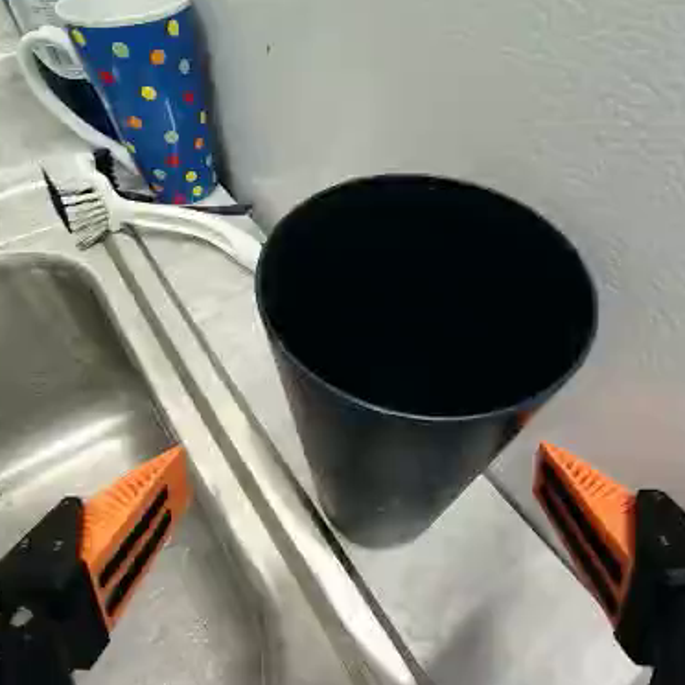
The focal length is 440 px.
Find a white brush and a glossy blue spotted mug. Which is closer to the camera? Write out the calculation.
White brush: pixel (89, 207), depth ≈ 33.3 cm
Glossy blue spotted mug: pixel (129, 32), depth ≈ 27.6 cm
Comparison: 27.6 < 33.3
Closer to the camera: glossy blue spotted mug
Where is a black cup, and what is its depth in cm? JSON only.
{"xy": [428, 308], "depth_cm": 17.2}
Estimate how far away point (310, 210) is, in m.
0.13
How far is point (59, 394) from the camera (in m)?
0.44
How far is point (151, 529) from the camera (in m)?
0.15
